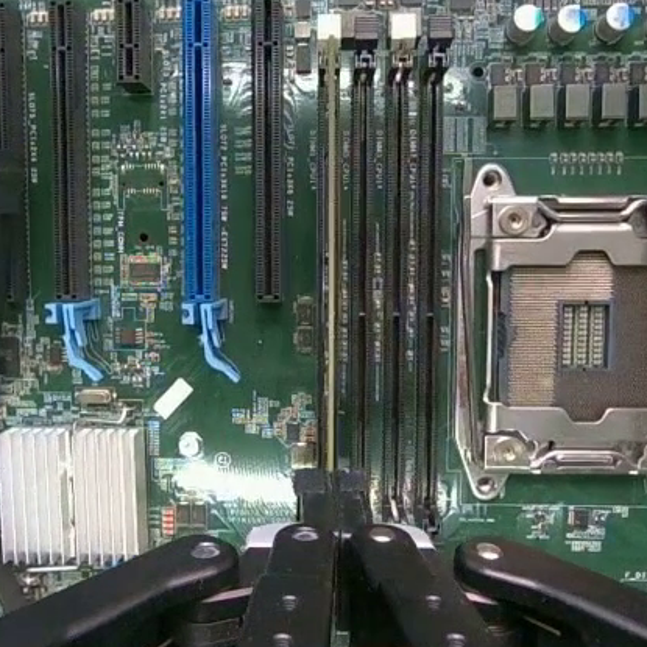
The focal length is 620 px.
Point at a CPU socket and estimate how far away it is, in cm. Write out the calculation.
Location: (588, 332)
Edge pixels: (584, 472), (586, 198)
Apparent size = sqrt((586 - 584)**2 + (472 - 198)**2) = 274 px
Real size ~ 8.3 cm
Distance from the camera = focal length * real size / apparent size = 620 * 8.3 / 274 = 18.8 cm
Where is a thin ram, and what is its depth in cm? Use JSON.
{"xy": [332, 254], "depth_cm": 18.5}
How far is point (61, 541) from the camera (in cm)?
19.2
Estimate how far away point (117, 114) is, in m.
0.192
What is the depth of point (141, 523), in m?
0.195
